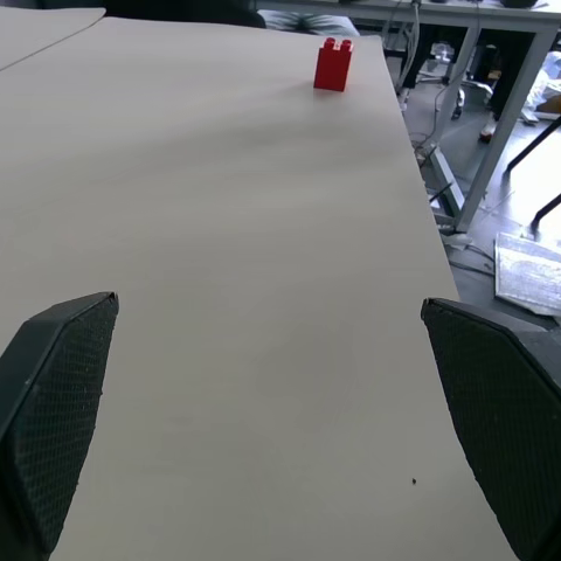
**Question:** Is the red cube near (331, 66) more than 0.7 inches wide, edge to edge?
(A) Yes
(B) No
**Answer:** A

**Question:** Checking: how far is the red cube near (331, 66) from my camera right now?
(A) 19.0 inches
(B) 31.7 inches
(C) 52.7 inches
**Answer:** A

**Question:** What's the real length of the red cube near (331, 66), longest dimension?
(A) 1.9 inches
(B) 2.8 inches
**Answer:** A

